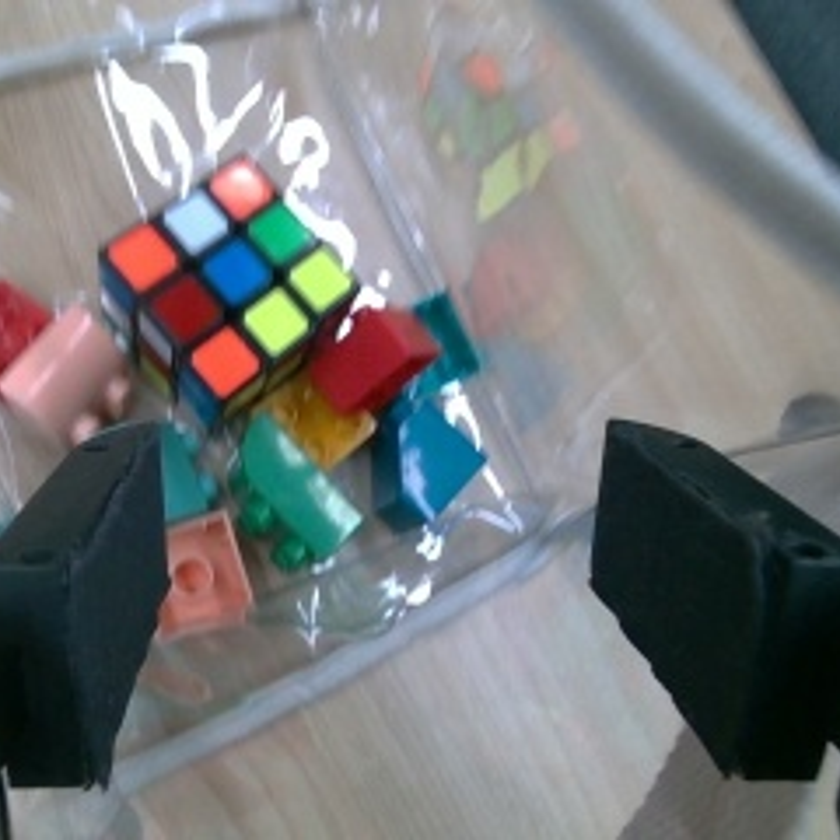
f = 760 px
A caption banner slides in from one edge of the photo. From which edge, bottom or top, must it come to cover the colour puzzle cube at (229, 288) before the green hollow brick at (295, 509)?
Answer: Top.
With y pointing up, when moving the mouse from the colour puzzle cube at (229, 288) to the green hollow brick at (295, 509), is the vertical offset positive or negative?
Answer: Negative.
